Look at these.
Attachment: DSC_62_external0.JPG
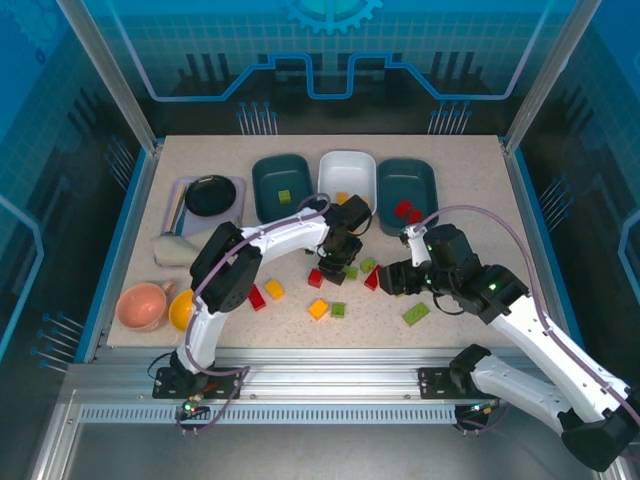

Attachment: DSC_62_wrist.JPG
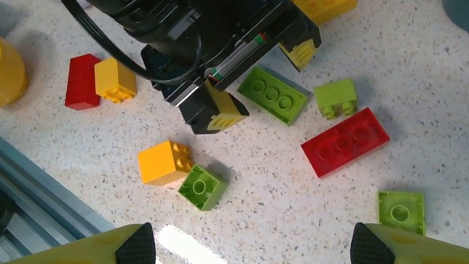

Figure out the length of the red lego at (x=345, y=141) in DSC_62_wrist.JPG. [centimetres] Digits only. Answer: 6.4
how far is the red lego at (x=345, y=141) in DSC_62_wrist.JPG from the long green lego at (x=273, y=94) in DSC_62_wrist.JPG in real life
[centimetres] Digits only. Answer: 8.3
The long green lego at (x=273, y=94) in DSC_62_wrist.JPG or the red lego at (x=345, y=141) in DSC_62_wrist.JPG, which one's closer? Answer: red lego
